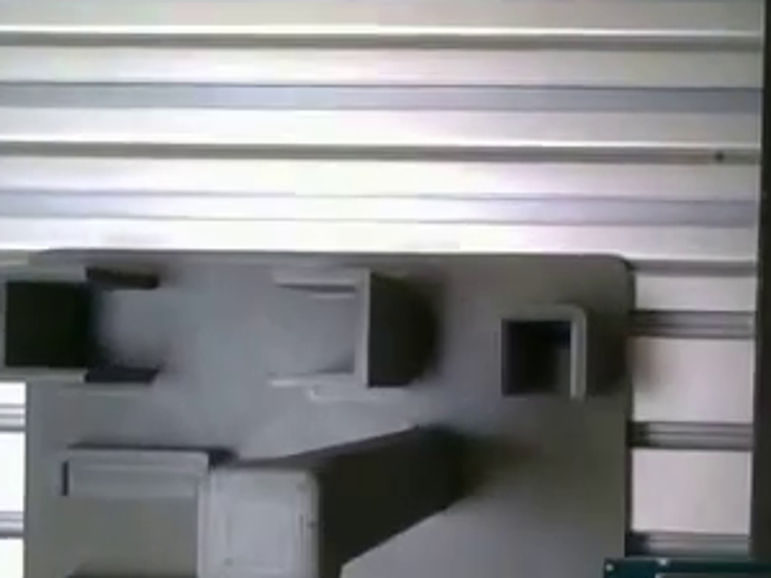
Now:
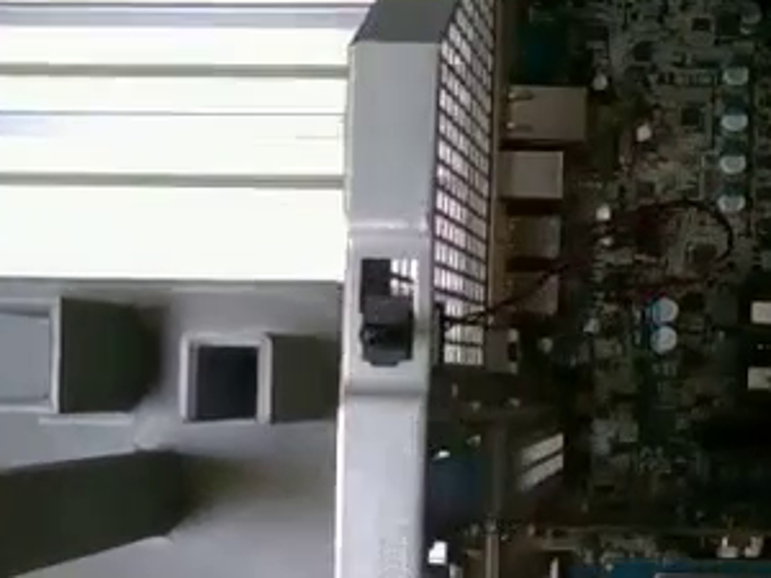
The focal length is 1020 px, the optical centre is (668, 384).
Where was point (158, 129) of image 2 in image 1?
[428, 102]
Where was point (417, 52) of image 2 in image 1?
out of view
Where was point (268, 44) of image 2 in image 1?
[542, 16]
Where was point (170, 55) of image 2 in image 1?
[441, 27]
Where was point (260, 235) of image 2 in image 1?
[535, 209]
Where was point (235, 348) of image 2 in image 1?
[542, 322]
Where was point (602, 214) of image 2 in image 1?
out of view
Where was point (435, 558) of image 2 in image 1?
out of view
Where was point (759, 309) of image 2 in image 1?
out of view
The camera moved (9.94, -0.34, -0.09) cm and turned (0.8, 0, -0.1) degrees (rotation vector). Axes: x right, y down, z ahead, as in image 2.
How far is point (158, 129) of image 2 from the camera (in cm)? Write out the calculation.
In image 1: (428, 102)
Lens distortion: small
Corrected for the turn = (428, 102) rotated by (-0.8, 0, 0.1) degrees = (429, 117)
Disparity in x = 429 - 158 = 271 px
Pixels from centre = 429 - 668 = -239 px
Depth = (focal length · move right - pixels from centre · move ahead) / disparity = (1020 · 9.94 - (-239) · (-0.09)) / 271 = (10138.8 - 21.51) / 271 = 10117.29 / 271 = 37.3 cm
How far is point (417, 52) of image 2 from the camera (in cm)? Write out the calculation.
In image 1: out of view, so can't triangulate
Depth ≈ 18.6 cm
